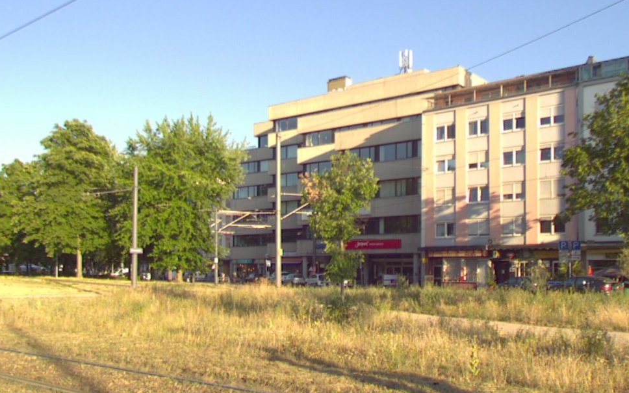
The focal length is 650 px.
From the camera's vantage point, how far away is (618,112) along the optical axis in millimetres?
39502

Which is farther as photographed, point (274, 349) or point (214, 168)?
point (214, 168)

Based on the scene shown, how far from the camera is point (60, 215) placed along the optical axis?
6347cm

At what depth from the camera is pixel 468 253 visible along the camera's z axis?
5805 centimetres

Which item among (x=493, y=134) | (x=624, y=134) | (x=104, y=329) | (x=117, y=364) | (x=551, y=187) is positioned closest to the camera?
(x=117, y=364)

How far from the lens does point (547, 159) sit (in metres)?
57.4

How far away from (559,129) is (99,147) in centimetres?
4447

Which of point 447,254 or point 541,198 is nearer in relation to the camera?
point 541,198

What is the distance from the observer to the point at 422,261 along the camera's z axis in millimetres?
60312

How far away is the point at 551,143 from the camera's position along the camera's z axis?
5455 cm

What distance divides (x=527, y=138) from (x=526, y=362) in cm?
4815

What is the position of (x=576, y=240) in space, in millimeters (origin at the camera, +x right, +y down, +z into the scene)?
(17238, 2868, 43086)

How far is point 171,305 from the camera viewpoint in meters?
22.8

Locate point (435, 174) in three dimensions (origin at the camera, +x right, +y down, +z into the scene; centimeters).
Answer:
(1124, -196, 6135)

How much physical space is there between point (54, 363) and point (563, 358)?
8785 millimetres

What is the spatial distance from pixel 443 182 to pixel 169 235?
2612 centimetres

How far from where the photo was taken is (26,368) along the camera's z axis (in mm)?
9853

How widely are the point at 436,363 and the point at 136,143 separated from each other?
5488 cm

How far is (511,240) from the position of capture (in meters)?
55.8

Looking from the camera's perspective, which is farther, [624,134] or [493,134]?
[493,134]

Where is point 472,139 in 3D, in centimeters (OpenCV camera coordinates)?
(1413, -487, 5913)

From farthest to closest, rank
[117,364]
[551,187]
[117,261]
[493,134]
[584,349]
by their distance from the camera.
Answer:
[117,261], [493,134], [551,187], [584,349], [117,364]

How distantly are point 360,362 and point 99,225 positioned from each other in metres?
59.5
